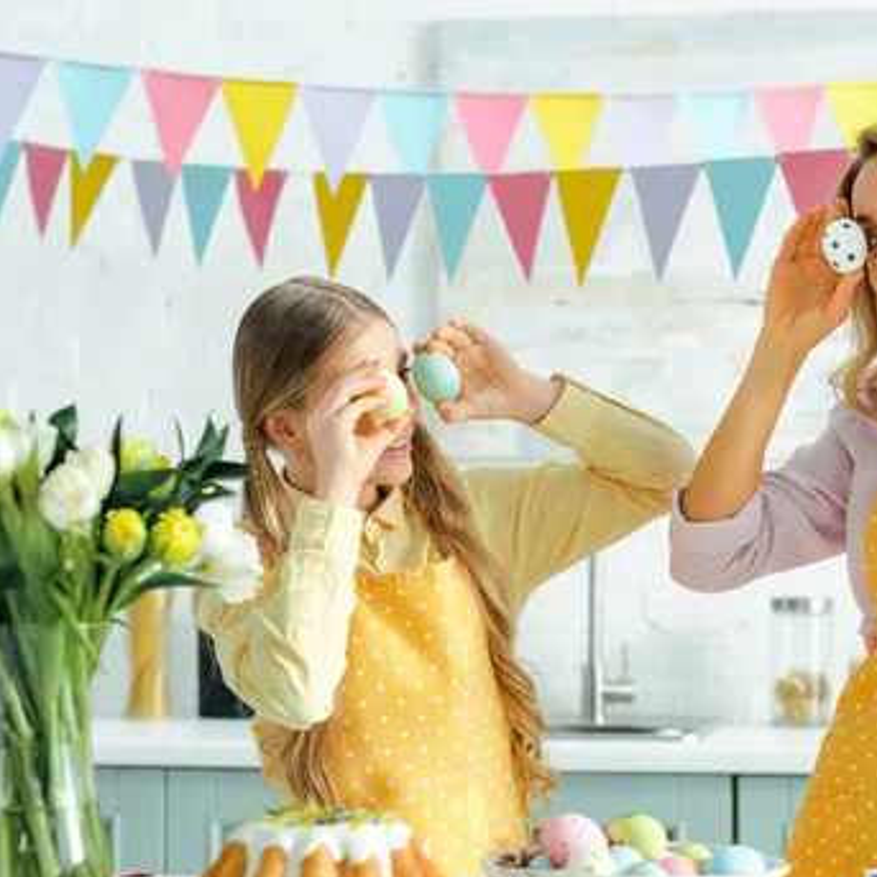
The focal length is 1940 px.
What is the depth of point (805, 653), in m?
3.340
